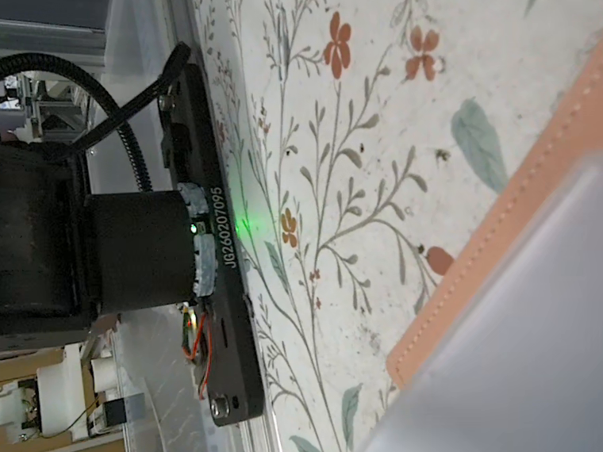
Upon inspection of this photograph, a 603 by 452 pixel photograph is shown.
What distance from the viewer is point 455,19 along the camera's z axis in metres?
0.133

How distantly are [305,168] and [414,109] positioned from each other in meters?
0.071

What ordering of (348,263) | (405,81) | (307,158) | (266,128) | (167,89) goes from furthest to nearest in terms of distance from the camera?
(167,89) > (266,128) > (307,158) > (348,263) > (405,81)

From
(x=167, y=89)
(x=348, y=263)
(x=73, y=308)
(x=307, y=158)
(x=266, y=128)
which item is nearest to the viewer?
(x=348, y=263)

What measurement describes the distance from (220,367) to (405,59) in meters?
0.205

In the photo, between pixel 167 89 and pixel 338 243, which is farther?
pixel 167 89

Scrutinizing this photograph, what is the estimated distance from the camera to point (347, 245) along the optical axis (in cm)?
18.8

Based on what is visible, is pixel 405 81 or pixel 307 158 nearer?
pixel 405 81

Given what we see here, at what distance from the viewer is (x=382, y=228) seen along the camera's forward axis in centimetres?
16.9

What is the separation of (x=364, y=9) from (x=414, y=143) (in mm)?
47

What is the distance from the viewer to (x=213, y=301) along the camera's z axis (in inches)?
12.15

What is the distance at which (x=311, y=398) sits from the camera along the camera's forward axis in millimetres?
225

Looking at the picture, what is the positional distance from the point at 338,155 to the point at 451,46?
0.212 feet

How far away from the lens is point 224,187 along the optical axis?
0.985 feet

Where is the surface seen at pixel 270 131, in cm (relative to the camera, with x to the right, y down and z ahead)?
(-1.3, -4.0, 24.3)

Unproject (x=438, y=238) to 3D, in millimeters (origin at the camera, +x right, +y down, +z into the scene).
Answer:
(39, 3, 145)

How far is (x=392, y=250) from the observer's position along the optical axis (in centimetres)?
16.5

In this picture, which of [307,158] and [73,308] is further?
[73,308]

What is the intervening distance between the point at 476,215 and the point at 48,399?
98.3cm

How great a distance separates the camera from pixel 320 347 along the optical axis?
0.707 ft

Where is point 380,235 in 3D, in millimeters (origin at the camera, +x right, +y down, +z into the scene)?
(26, 3, 170)

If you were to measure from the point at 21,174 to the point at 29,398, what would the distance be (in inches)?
32.59

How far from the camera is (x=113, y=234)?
11.27 inches
